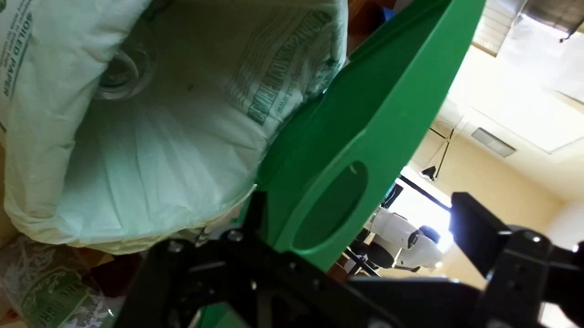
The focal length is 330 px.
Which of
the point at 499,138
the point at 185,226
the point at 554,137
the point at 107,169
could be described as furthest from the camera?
the point at 499,138

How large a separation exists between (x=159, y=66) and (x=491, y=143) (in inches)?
183.62

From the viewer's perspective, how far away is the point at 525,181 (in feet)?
13.811

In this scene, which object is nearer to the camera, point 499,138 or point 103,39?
point 103,39

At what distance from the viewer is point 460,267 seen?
395.9 cm

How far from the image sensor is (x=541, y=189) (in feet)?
13.541

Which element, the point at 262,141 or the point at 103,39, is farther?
the point at 262,141

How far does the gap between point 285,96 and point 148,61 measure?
13.7 cm

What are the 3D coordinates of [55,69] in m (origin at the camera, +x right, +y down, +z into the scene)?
(-0.106, -0.043, 0.149)

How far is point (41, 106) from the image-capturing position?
0.154 metres

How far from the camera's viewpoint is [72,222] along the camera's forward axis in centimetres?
22.1

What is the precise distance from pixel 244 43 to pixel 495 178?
15.866ft

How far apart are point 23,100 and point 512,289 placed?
0.202 m

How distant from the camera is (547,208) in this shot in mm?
4051

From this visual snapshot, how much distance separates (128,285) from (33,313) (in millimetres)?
110

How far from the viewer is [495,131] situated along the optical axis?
12.590ft

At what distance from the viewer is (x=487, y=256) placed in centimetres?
12.9

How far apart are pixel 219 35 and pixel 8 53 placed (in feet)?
0.550

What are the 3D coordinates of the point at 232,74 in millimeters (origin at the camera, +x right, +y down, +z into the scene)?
(-56, -83, 303)

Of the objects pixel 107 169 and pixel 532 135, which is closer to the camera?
pixel 107 169

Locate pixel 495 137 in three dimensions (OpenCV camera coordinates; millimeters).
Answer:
(2380, -338, 3954)

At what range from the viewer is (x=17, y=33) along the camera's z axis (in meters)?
0.151

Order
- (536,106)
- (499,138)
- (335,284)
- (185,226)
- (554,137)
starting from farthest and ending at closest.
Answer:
1. (499,138)
2. (554,137)
3. (536,106)
4. (185,226)
5. (335,284)
